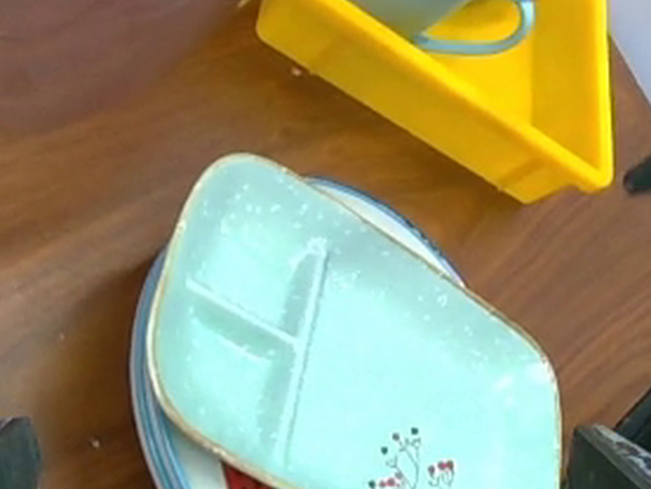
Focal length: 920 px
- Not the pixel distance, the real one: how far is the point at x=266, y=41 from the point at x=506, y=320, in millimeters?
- Approximately 210mm
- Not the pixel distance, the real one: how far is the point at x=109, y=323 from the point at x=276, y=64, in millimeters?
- Approximately 197mm
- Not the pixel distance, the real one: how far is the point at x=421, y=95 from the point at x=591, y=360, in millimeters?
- Approximately 209mm
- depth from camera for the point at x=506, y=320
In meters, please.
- Approximately 0.445m
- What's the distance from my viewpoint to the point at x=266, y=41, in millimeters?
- Approximately 525mm
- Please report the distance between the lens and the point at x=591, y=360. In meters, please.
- Approximately 0.591m
